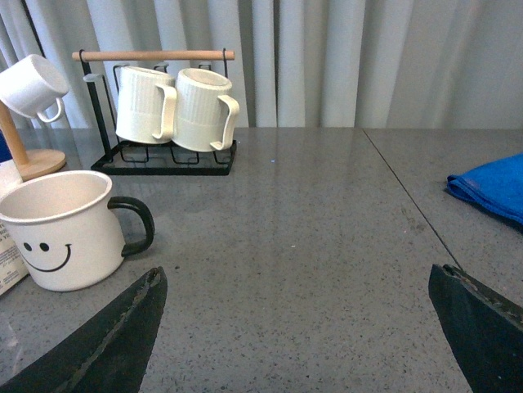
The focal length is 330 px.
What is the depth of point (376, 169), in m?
0.538
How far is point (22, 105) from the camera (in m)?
0.474
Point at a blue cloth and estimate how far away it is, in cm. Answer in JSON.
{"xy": [493, 184], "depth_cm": 42.8}
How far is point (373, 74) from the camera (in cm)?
68.3
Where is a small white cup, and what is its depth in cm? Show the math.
Position in the image: (148, 93)
Edge pixels: (142, 142), (149, 69)
Apparent span = sqrt((149 - 142)^2 + (142 - 69)^2) = 73 px
Physical span ≈ 10.0 cm
Depth = focal length * physical span / apparent span = 330 * 10.0 / 73 = 45.2 cm
